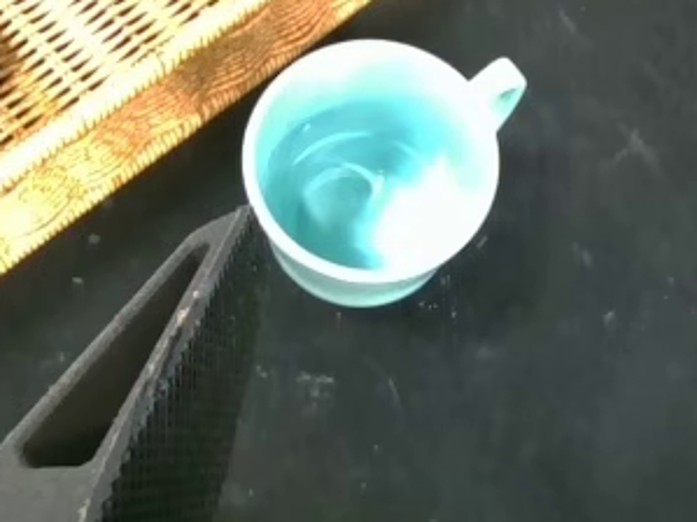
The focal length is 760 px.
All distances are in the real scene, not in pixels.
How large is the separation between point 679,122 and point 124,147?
0.815 feet

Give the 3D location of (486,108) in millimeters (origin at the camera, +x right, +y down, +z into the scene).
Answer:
(45, -49, 239)

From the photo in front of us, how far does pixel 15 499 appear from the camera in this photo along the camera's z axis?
7.9 centimetres

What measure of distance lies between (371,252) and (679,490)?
0.168 meters

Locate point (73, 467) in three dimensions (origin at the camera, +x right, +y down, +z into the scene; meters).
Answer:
(-0.027, 0.021, 0.083)

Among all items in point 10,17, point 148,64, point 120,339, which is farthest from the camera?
point 10,17

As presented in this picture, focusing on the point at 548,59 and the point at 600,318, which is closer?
the point at 600,318

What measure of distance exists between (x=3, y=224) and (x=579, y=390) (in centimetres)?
23.1

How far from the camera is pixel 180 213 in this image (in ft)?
1.073

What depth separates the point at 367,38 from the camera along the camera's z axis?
34.6 centimetres

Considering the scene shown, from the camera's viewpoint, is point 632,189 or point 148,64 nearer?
point 148,64

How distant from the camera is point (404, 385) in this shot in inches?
12.38

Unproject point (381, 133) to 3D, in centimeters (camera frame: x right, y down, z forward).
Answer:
(1.4, -5.0, 29.9)

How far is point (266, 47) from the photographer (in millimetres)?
317

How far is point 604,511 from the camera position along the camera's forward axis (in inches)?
11.99

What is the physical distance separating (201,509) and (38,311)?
0.238 metres

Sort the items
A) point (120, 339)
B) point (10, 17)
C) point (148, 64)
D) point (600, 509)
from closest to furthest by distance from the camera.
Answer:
1. point (120, 339)
2. point (148, 64)
3. point (600, 509)
4. point (10, 17)

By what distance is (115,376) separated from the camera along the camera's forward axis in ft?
0.310

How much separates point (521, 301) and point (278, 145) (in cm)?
12.7

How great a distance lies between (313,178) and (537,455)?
0.488 ft

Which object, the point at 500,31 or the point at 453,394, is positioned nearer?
the point at 453,394

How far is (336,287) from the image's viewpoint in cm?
26.8

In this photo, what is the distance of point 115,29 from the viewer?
1.094 feet
